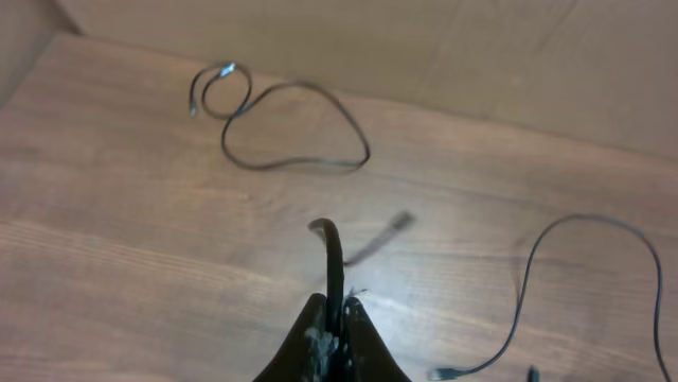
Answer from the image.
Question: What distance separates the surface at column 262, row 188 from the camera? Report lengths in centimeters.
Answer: 58.3

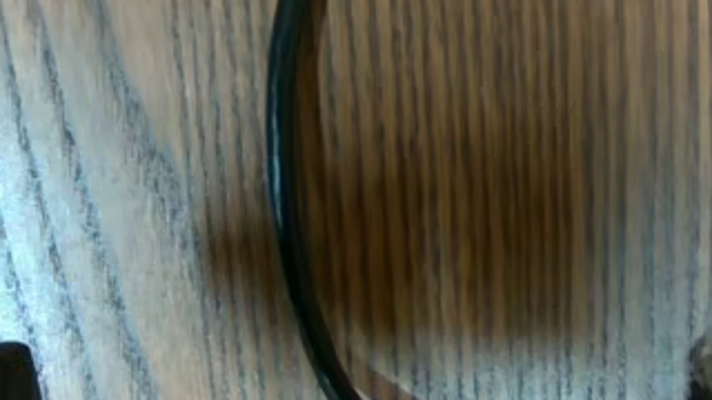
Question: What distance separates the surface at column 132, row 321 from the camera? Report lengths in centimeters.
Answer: 13.0

